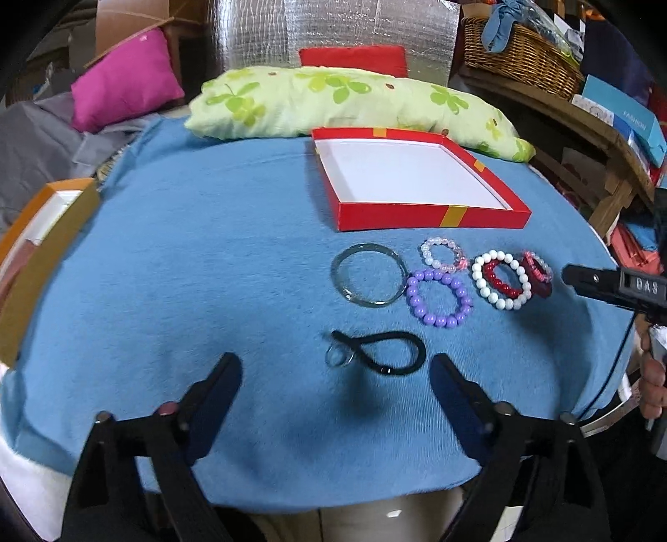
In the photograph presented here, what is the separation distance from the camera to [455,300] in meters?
0.20

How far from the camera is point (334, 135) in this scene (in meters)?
0.40

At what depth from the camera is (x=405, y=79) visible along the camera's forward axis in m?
0.41

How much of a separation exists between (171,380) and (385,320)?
0.17m

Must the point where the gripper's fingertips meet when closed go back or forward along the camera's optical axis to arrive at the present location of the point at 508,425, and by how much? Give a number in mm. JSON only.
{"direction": "back", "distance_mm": 73}

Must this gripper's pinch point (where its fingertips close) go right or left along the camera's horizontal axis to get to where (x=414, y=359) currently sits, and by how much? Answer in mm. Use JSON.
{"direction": "right", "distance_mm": 59}

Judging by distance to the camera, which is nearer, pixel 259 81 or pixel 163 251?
pixel 163 251

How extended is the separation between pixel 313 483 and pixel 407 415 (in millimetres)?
82

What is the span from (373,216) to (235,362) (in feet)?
0.60

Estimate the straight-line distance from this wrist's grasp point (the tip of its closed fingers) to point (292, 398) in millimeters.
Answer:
57

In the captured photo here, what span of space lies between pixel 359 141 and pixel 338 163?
10.8 cm

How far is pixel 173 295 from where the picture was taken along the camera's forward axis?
19.7cm

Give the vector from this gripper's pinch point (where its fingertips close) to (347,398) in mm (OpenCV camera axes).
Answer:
(10, 41, 31)

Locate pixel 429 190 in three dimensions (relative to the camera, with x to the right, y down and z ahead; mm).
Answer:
(126, -125, 303)

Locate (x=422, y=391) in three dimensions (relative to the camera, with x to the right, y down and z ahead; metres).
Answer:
(0.063, 0.075, 0.163)

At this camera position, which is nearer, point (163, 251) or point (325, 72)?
point (163, 251)

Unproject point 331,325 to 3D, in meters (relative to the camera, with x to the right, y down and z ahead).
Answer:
(-0.001, 0.029, 0.188)

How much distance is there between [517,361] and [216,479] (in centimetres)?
25.8

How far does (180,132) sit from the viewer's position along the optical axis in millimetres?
435

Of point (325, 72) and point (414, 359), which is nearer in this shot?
point (414, 359)

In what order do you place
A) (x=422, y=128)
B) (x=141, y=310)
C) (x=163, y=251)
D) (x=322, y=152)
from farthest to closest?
(x=422, y=128) > (x=322, y=152) > (x=163, y=251) > (x=141, y=310)

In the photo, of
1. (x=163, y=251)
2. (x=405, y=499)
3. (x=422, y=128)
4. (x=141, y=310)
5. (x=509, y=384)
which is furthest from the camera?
(x=422, y=128)

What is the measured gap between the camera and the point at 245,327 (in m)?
0.18

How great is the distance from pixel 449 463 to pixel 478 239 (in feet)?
0.75

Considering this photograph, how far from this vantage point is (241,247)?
9.13 inches

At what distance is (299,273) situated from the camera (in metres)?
0.21

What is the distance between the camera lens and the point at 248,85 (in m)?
0.38
